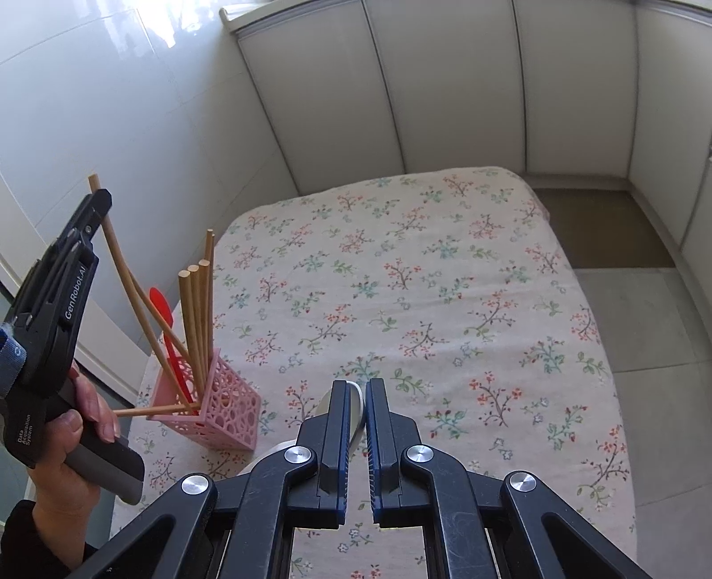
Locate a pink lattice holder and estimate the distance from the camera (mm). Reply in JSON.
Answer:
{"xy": [223, 412], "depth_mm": 283}

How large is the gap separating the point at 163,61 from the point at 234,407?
0.742 m

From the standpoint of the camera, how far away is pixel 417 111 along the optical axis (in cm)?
84.0

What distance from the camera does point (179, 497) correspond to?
0.048 metres

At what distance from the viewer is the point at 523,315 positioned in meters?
0.347

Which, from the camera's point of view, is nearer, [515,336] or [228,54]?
[515,336]

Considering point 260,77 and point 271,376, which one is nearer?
point 271,376

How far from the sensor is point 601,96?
2.085ft

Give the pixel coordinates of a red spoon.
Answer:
(161, 307)

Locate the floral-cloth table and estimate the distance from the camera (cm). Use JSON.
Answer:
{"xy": [445, 290], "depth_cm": 40.3}

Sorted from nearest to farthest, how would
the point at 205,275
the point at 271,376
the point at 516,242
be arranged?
1. the point at 205,275
2. the point at 271,376
3. the point at 516,242

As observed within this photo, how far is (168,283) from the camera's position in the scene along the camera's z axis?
0.608m

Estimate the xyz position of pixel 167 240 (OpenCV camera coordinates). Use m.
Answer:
(-0.395, -0.124, 0.603)

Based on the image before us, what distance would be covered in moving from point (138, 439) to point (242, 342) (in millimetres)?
208

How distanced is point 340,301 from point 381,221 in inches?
6.56

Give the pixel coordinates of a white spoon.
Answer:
[355, 414]

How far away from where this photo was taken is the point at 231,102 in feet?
2.488

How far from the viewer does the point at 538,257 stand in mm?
394

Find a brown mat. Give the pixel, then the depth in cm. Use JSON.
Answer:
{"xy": [601, 223], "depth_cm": 80.7}

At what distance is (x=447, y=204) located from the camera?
0.513 m

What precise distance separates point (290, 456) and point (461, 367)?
0.291 m

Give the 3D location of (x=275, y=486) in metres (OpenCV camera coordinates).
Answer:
(-0.016, 0.035, 0.055)
